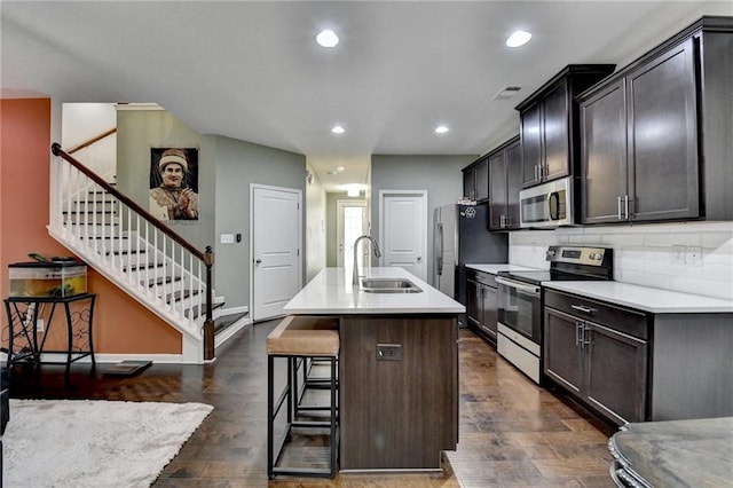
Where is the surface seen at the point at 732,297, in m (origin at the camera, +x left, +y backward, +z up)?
(-2.01, -2.07, -0.29)

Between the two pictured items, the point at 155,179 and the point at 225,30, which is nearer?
the point at 225,30

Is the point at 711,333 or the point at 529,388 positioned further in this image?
the point at 529,388

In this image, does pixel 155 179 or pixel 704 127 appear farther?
pixel 155 179

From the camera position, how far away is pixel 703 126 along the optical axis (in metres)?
1.94

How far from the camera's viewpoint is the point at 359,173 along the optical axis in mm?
7883

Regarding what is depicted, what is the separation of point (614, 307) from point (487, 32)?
1.92 m

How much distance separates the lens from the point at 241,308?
543 centimetres

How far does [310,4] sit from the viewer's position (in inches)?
87.7

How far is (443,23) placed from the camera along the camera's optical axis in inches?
94.5

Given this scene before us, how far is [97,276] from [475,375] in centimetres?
376

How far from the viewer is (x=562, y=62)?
2924 mm

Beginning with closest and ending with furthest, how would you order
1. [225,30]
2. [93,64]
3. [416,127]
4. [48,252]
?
1. [225,30]
2. [93,64]
3. [48,252]
4. [416,127]

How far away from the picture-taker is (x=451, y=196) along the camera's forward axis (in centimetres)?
613

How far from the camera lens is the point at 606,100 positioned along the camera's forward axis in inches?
105

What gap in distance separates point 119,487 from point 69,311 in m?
2.41

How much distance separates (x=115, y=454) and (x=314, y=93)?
3.11 meters

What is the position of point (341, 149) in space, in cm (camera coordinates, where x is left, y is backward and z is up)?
(38, -581, 146)

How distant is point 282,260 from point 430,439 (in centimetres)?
445

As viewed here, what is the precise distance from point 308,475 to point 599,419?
6.48 ft

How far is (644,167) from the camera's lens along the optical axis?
2.34 m

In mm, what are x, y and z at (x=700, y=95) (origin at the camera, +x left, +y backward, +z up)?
(-1738, -1957, 772)

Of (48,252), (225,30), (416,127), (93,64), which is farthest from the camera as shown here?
(416,127)
